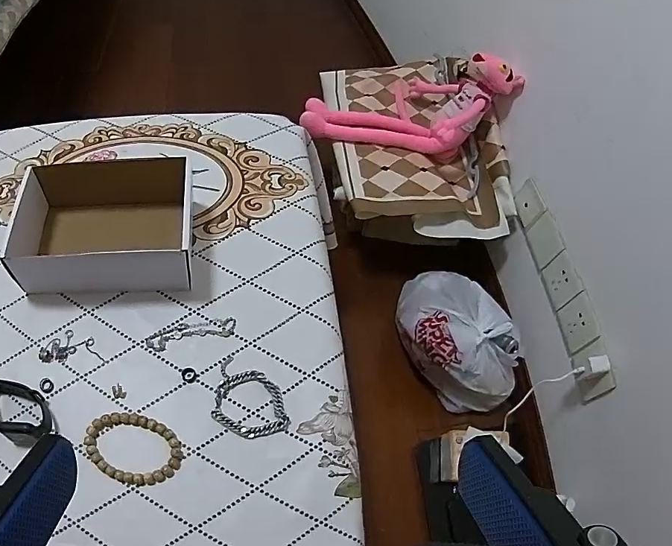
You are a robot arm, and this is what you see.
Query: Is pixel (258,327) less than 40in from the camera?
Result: yes
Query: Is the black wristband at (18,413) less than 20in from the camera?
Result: yes
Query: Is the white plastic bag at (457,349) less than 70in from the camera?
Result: yes
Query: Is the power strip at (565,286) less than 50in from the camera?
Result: yes
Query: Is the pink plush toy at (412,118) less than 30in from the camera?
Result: no
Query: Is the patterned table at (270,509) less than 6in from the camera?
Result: no
